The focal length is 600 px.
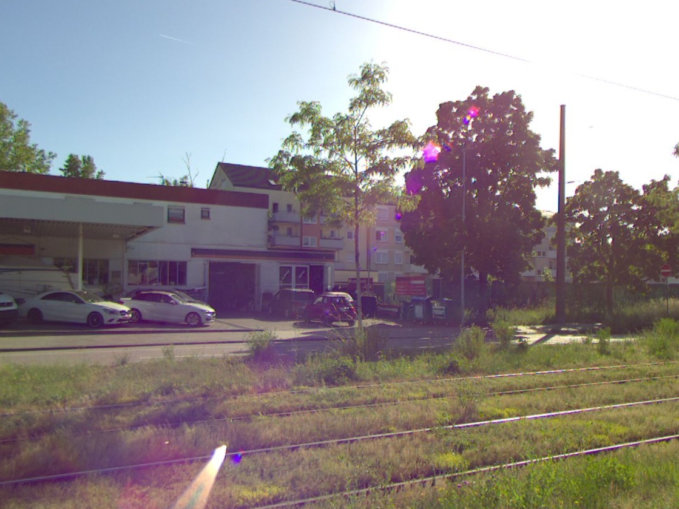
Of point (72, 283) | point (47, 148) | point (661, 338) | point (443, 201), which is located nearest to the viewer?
point (661, 338)

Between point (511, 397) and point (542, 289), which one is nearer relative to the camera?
point (511, 397)

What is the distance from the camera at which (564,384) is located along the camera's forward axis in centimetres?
923

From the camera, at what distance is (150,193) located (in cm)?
3602

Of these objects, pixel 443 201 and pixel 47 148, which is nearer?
pixel 443 201

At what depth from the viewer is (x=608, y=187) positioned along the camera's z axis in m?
38.8

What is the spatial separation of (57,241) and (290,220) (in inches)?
1648

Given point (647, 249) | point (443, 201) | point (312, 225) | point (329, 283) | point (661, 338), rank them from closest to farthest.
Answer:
point (661, 338) → point (443, 201) → point (647, 249) → point (329, 283) → point (312, 225)

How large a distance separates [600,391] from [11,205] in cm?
2279

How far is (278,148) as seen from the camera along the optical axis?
1276 centimetres

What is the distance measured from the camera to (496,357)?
12.8 meters

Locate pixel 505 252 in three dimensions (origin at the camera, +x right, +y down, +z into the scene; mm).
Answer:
(8335, -80, 29908)

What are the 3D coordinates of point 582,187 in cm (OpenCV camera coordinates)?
(1654, -435, 4061)

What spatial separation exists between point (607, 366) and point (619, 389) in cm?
264

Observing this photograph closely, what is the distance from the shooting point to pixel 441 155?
33.3m

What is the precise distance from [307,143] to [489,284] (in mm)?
26835

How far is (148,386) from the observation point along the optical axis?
923 centimetres

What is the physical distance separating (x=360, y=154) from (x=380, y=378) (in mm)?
5054

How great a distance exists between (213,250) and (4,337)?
1847 centimetres

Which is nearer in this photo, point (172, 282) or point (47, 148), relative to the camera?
point (172, 282)

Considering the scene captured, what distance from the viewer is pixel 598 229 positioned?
38.7 metres

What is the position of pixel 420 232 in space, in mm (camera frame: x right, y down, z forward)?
(4740, -1253, 34840)

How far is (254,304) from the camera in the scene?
127ft
